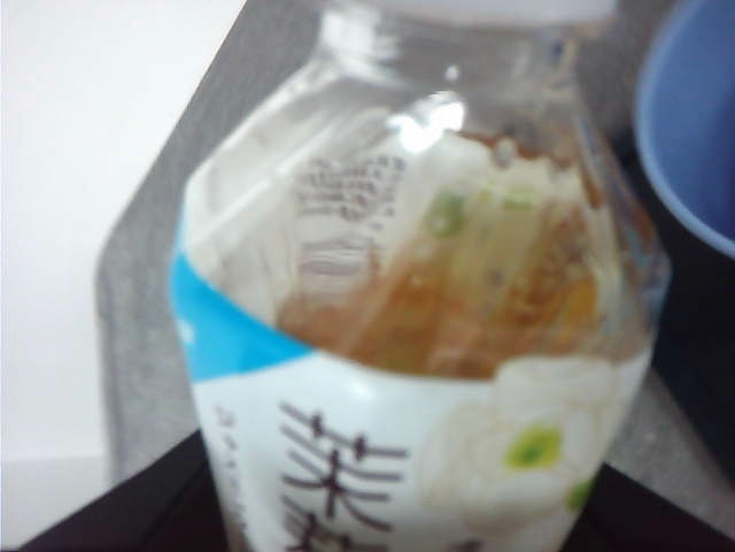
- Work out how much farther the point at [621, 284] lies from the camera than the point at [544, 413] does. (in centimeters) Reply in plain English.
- Taking the point at [544, 413] as the reference, the point at [621, 284] is farther away by 6.1 centimeters.
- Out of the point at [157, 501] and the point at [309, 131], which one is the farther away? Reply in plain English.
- Depth comparison of the point at [157, 501] and the point at [309, 131]: the farther is the point at [309, 131].
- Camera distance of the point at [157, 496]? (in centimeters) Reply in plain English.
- The distance from the camera to the point at [157, 496] is 7.8 centimeters.
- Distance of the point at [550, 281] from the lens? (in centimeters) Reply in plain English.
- From the lens, the point at [550, 281] is about 23.7 centimeters away.
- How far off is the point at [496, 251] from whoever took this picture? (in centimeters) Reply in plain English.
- The camera's distance to the point at [496, 251] comes out to 24.1 centimeters.
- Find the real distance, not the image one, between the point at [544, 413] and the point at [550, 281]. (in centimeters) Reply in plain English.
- The vector from the point at [544, 413] to the point at [550, 281] has a length of 6.6 centimeters.
